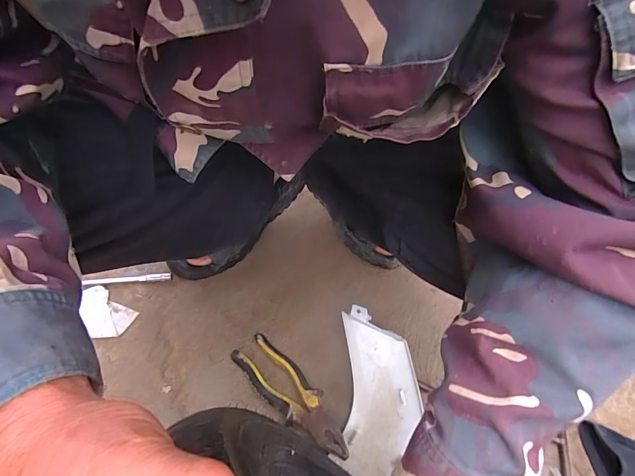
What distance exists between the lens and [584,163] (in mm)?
202

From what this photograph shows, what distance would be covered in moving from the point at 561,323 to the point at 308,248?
0.484 meters

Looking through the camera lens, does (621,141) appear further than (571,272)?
No

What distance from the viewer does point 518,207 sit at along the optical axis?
224mm

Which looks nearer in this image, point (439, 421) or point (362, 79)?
point (362, 79)

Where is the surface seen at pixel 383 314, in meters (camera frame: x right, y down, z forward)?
(0.105, 0.120, 0.563)

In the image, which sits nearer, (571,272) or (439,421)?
(571,272)

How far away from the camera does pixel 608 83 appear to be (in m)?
0.173

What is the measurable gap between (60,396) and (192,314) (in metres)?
0.377

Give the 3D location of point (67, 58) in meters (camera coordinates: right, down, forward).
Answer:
(-0.194, -0.140, 0.298)

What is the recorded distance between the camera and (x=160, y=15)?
17.2 cm

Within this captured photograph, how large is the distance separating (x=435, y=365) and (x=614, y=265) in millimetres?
349

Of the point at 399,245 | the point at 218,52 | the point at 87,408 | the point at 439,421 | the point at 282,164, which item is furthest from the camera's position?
the point at 399,245

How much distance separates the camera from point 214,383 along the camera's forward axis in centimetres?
48.0

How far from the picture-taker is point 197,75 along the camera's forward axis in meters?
0.216

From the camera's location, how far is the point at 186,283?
1.909 ft

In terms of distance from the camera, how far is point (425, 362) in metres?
0.510

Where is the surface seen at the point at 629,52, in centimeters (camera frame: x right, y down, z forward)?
(14.5, -8.6, 16.1)

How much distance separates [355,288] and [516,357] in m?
0.378

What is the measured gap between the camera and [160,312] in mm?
541

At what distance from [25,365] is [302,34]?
205 millimetres

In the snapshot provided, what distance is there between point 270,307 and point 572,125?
455mm

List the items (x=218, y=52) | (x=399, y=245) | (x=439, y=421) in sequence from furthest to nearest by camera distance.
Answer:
1. (x=399, y=245)
2. (x=439, y=421)
3. (x=218, y=52)
